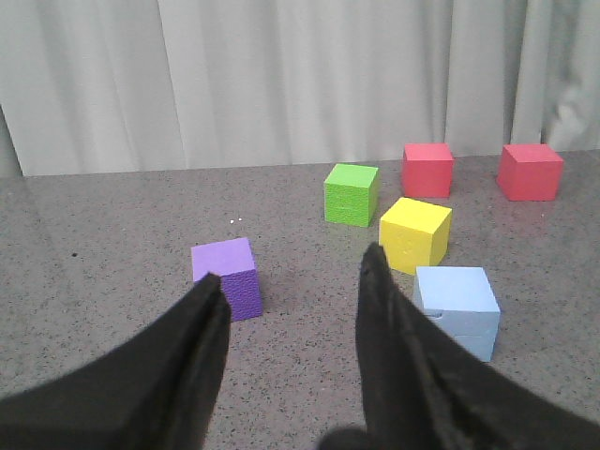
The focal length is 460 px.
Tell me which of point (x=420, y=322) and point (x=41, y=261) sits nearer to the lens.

Point (x=420, y=322)

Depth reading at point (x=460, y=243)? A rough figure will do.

562 mm

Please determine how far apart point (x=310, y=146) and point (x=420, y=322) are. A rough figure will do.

696 mm

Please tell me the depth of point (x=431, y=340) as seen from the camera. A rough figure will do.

87 mm

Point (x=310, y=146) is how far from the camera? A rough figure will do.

780 mm

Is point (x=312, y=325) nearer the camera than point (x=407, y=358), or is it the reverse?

Point (x=407, y=358)

